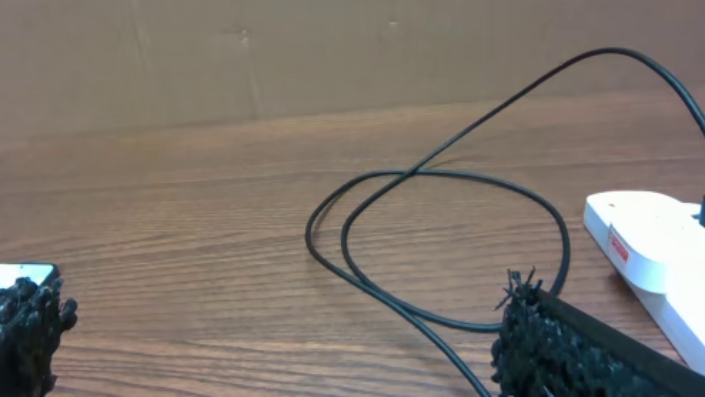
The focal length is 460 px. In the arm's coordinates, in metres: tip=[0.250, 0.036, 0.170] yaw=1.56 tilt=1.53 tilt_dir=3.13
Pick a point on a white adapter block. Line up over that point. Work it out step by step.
White adapter block: pixel (677, 259)
Where the gripper would land: below the image
Offset right in the image ≈ 0.202 m
Offset up in the image ≈ 0.130 m
Image right, in the arm's axes = (cos(yaw), sin(yaw)) = (cos(1.56), sin(1.56)) = (0.011, 1.000)
Image up, in the arm's axes = (-sin(yaw), cos(yaw)) = (-1.000, 0.011)
Move = offset right × image right + offset up × image up = 0.202 × (0.011, 1.000) + 0.130 × (-1.000, 0.011) = (-0.128, 0.203) m
New position = tip + move = (0.250, 0.036) + (-0.128, 0.203) = (0.122, 0.239) m
Distance to move = √((-0.128)² + 0.203²) = 0.240 m
Lined up to begin with (within 0.02 m)? 0.240 ≥ 0.02, so no
